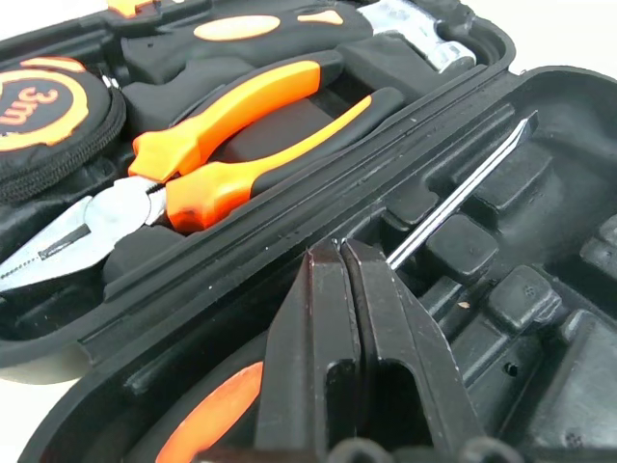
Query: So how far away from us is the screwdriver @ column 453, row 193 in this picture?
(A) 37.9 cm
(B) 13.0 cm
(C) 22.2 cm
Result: (B) 13.0 cm
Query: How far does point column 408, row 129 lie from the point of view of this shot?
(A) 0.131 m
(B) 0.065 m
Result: (A) 0.131 m
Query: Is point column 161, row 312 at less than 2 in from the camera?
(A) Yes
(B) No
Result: (B) No
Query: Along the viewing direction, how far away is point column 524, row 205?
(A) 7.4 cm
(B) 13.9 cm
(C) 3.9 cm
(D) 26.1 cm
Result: (B) 13.9 cm
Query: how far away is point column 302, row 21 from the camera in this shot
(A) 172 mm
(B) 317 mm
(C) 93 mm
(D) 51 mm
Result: (A) 172 mm
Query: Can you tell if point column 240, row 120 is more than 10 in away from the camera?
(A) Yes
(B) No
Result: (B) No
